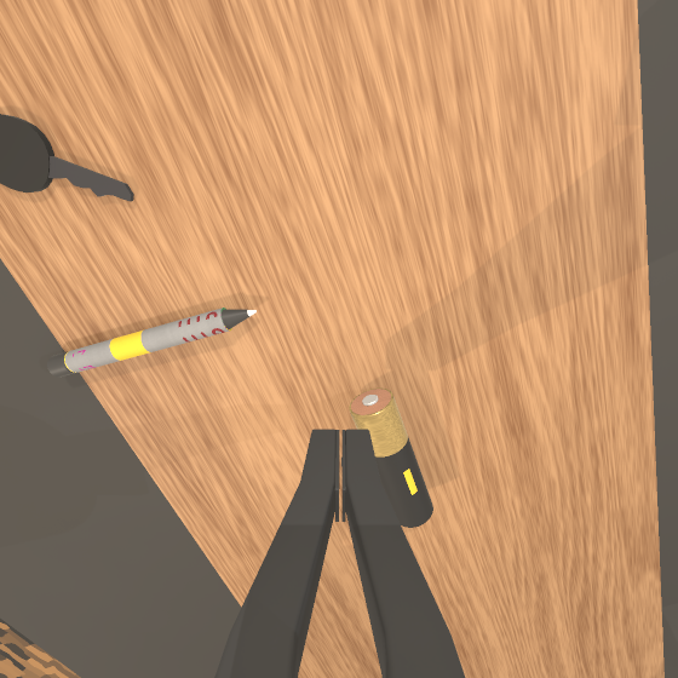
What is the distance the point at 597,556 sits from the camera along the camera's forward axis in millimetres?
226

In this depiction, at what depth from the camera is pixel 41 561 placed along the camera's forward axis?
0.244 meters

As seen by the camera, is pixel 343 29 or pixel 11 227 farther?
pixel 11 227

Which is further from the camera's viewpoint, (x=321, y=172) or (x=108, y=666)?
(x=108, y=666)

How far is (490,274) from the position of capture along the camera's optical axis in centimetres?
16.2

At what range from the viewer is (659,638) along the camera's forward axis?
254 millimetres

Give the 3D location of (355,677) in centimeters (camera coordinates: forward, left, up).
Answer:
(28.4, -1.2, -24.5)

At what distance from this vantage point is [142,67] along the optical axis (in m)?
0.137

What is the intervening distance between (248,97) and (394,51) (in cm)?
5.2

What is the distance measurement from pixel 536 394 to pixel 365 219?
114 mm

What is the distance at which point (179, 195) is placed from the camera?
153 millimetres

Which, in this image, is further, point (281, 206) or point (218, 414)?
point (218, 414)

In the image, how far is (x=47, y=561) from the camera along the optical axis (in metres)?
0.244

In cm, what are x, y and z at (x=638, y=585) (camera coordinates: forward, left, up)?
(23.5, -17.9, -14.7)

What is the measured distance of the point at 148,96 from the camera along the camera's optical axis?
0.140 m

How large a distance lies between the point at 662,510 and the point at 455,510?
0.110 metres

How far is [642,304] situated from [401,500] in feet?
0.444
